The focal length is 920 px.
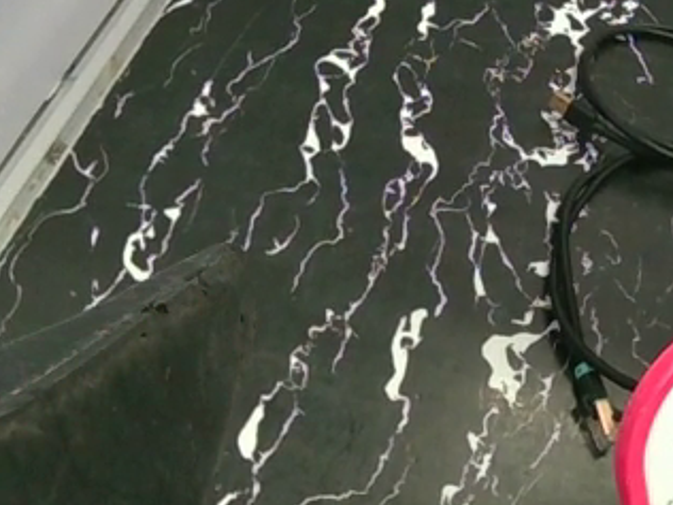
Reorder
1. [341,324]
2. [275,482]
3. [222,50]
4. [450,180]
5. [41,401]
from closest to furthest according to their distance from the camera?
1. [41,401]
2. [275,482]
3. [341,324]
4. [450,180]
5. [222,50]

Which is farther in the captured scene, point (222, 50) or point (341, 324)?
point (222, 50)

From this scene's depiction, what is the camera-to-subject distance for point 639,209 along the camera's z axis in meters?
0.53

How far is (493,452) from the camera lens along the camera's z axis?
0.46 m

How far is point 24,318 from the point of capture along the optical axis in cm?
48.4

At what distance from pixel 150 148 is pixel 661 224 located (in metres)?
0.29

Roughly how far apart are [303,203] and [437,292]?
9.0cm

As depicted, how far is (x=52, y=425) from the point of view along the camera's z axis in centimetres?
9.7

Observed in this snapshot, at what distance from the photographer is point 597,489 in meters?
0.45

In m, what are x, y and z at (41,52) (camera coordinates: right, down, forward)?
(-0.162, -0.115, 0.558)

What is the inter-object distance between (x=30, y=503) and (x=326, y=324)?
1.292 ft

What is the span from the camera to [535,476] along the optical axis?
452 millimetres

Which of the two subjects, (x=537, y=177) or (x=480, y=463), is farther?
(x=537, y=177)

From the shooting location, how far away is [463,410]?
18.41 inches

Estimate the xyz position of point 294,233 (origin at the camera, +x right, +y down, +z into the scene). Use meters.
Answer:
(-0.019, -0.011, 0.513)

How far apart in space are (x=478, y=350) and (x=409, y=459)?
6.7 cm

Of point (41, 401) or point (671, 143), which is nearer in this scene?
point (41, 401)

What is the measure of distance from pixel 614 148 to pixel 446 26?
0.452ft

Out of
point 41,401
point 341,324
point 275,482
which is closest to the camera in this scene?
point 41,401

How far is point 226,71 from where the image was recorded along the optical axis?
56.6 cm

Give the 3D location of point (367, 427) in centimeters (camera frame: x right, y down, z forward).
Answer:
(1.8, 8.4, 46.2)

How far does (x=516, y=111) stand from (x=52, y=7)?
27.5cm

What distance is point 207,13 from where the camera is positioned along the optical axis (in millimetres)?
587
